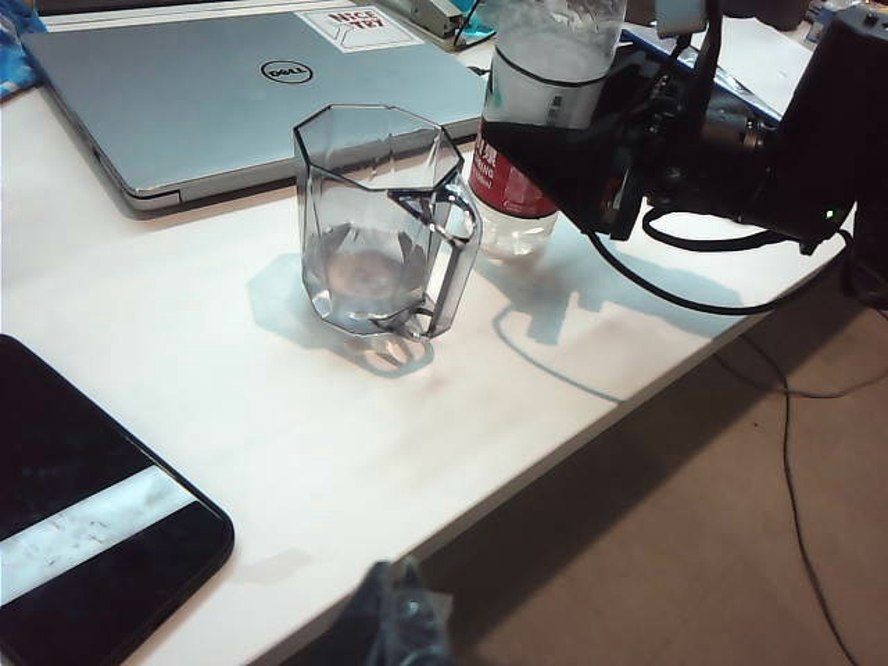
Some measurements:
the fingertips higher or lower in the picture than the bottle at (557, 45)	lower
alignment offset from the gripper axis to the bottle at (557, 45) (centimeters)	right by 5.9 and up by 5.2
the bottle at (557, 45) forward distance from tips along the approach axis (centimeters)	29.5
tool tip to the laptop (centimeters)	44.2
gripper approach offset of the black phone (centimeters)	10.8
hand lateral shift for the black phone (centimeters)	left by 12.5
